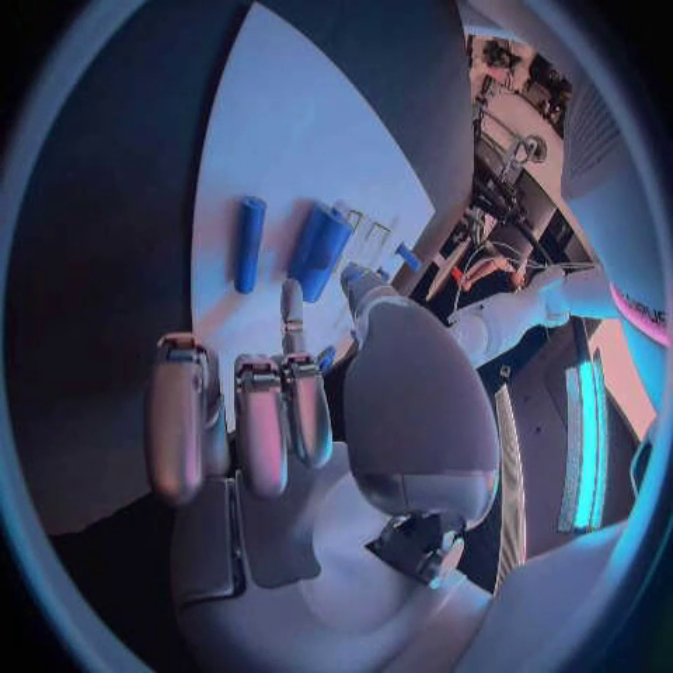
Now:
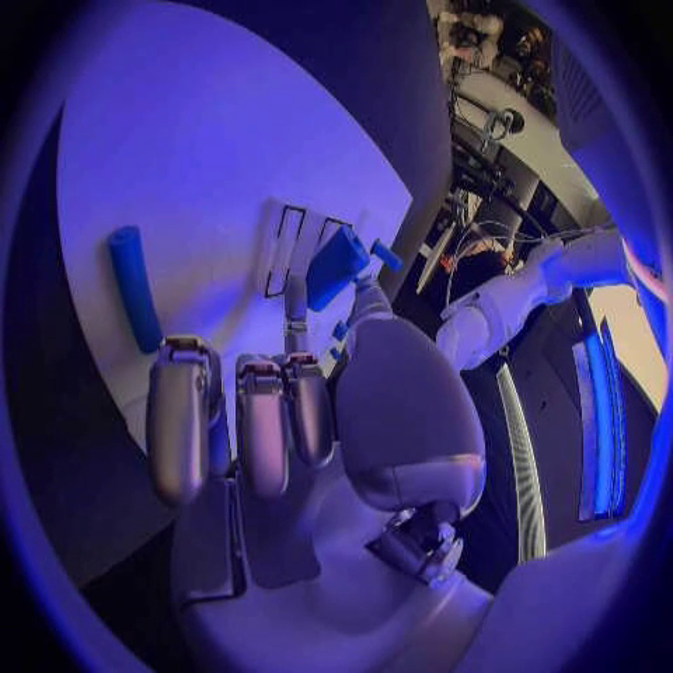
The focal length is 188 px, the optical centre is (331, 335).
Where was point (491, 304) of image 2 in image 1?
[493, 317]
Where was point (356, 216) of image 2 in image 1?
[391, 221]
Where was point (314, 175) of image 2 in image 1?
[369, 185]
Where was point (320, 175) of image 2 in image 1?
[372, 185]
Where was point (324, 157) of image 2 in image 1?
[378, 173]
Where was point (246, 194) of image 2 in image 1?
[326, 188]
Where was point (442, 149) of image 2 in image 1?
[465, 166]
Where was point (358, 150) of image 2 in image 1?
[400, 170]
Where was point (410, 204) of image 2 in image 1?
[432, 214]
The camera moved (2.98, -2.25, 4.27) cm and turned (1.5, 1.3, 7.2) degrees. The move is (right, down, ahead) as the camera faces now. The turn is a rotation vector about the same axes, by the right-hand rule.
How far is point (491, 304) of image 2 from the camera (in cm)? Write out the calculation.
Match in image 1: (493, 317)
Lens distortion: too large to triangulate
Depth by eye ≈ 29.4 cm
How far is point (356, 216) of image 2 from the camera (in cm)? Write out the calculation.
Match in image 1: (391, 221)
Lens distortion: too large to triangulate
Depth by eye ≈ 18.1 cm
